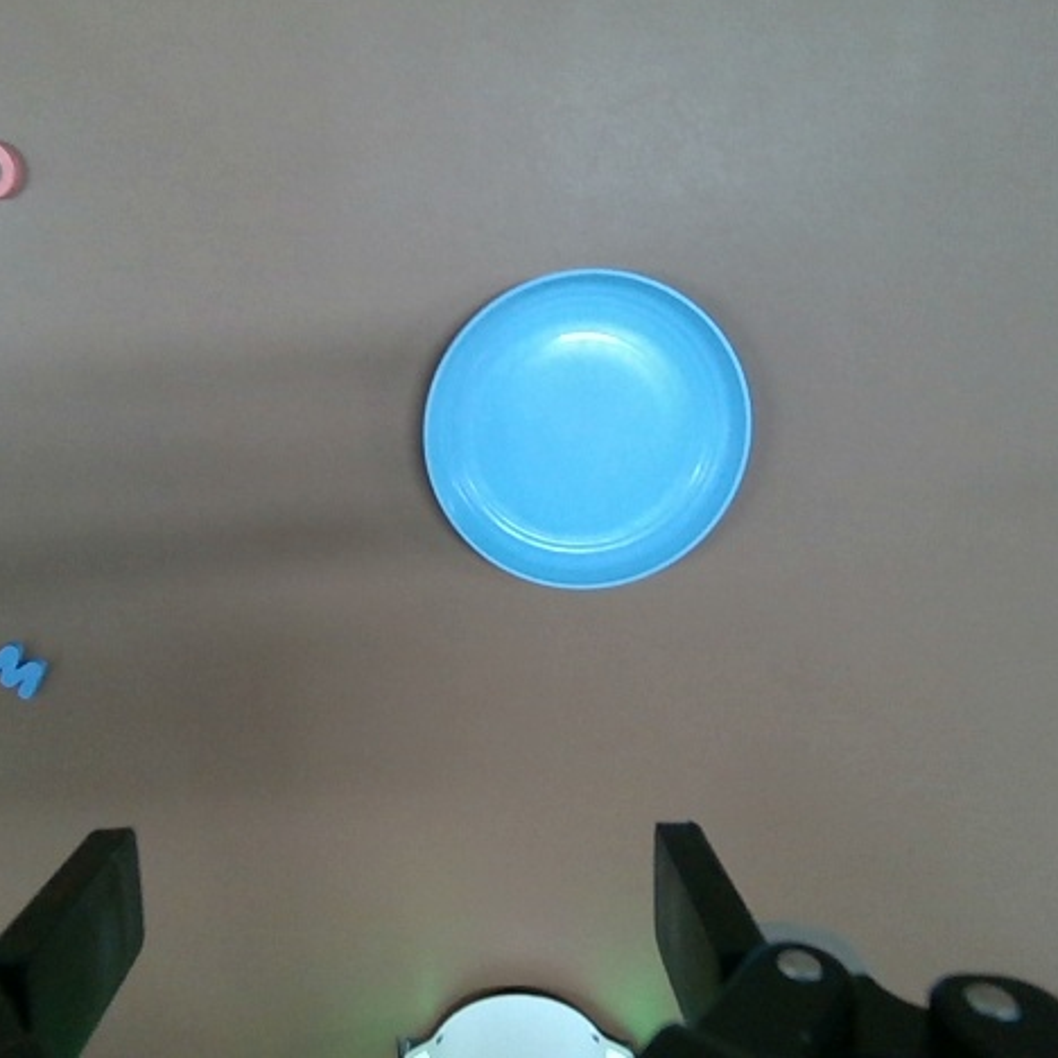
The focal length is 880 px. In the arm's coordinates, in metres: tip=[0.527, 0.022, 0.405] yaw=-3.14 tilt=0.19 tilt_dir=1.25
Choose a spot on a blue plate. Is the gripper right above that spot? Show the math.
Blue plate: at (591, 414)
Where the gripper would land: (473, 424)
Offset right in the picture ≈ 0.074 m
Offset up in the picture ≈ 0.006 m
Picture right, in the arm's axes = (cos(yaw), sin(yaw)) = (cos(-3.14), sin(-3.14)) = (-1.000, -0.002)
Picture up, in the arm's axes = (-sin(yaw), cos(yaw)) = (0.002, -1.000)
Move = offset right · picture right + offset up · picture up = 0.074 · (-1.000, -0.002) + 0.006 · (0.002, -1.000) = (-0.074, -0.006) m
Goal = tip + move = (0.527, 0.022) + (-0.074, -0.006) = (0.453, 0.016) m
Distance to move = √((-0.074)² + (-0.006)²) = 0.074 m
Lined up (within 0.02 m)? 0.074 ≥ 0.02, so no
